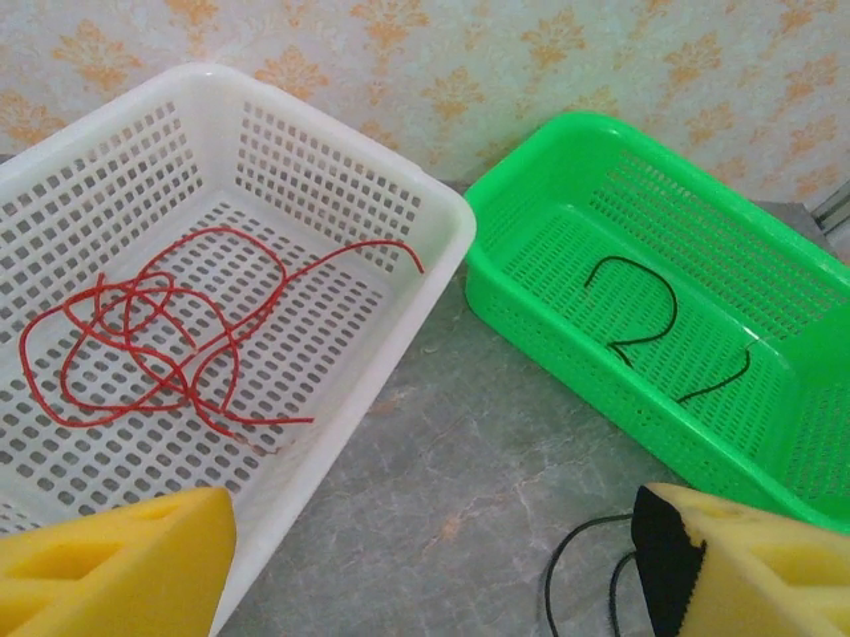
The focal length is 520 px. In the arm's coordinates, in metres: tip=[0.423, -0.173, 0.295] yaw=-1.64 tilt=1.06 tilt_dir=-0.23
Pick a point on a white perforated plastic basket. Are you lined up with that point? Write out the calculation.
White perforated plastic basket: at (440, 220)
Spot straight below the gripper: (305, 617)
Error right in the image ≈ 0.062 m
Error up in the image ≈ 0.257 m
Image right, in the arm's axes = (cos(yaw), sin(yaw)) = (cos(-1.64), sin(-1.64)) = (-0.069, -0.998)
Image up, in the arm's axes = (-sin(yaw), cos(yaw)) = (0.998, -0.069)
Move = error right * image right + error up * image up = 0.062 * (-0.069, -0.998) + 0.257 * (0.998, -0.069) = (0.252, -0.080) m
Target = tip + move = (0.423, -0.173) + (0.252, -0.080) = (0.675, -0.253) m
Length of the move = sqrt(0.252^2 + (-0.080)^2) = 0.264 m
Lined up (within 0.02 m)? 0.264 >= 0.02, so no
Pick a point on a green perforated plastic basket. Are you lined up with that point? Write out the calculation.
Green perforated plastic basket: at (531, 146)
Spot straight below the gripper: (305, 617)
Error right in the image ≈ 0.145 m
Error up in the image ≈ 0.355 m
Image right, in the arm's axes = (cos(yaw), sin(yaw)) = (cos(-1.64), sin(-1.64)) = (-0.069, -0.998)
Image up, in the arm's axes = (-sin(yaw), cos(yaw)) = (0.998, -0.069)
Move = error right * image right + error up * image up = 0.145 * (-0.069, -0.998) + 0.355 * (0.998, -0.069) = (0.344, -0.169) m
Target = tip + move = (0.423, -0.173) + (0.344, -0.169) = (0.767, -0.342) m
Length of the move = sqrt(0.344^2 + (-0.169)^2) = 0.383 m
Lined up (within 0.02 m)? 0.383 >= 0.02, so no
